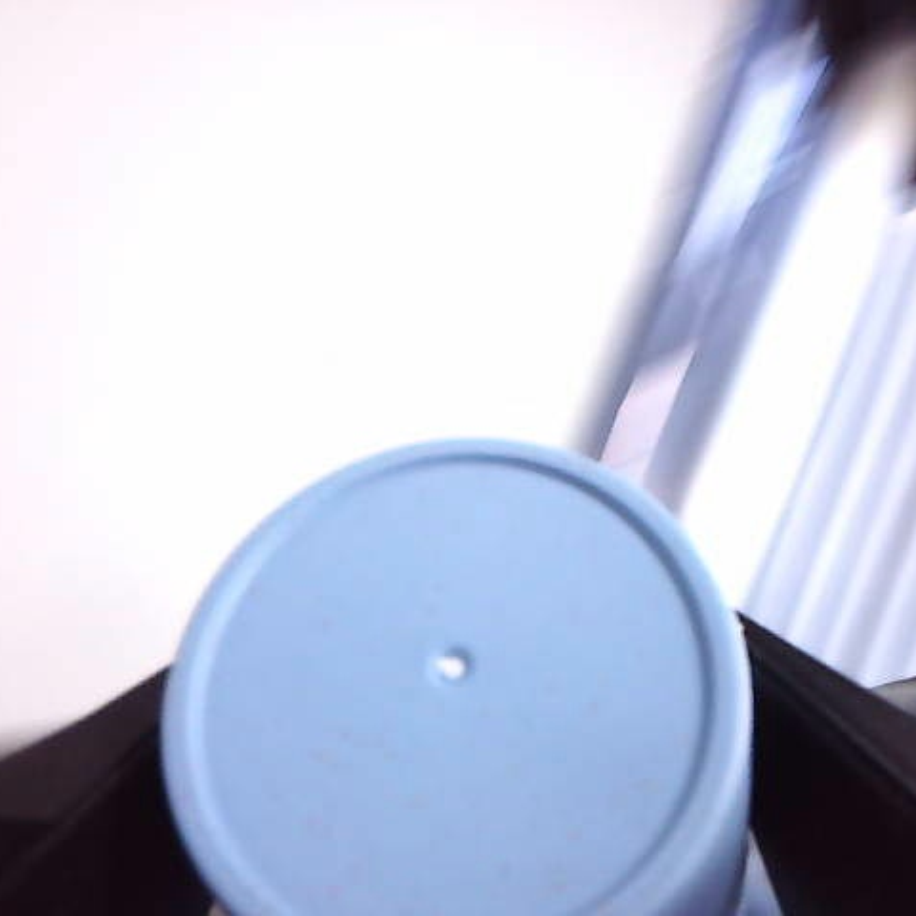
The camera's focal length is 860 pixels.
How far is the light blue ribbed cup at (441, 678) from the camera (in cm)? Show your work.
True size ≈ 5.9 cm
Endpoints: (170, 678), (747, 678)
Size in the image = 747 − 170 = 577 px
Distance from the camera = focal length × true size ÷ size in the image = 860 × 5.9 ÷ 577 = 8.8 cm
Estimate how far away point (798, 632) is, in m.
1.59
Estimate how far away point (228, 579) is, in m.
0.10
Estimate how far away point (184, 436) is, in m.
0.86
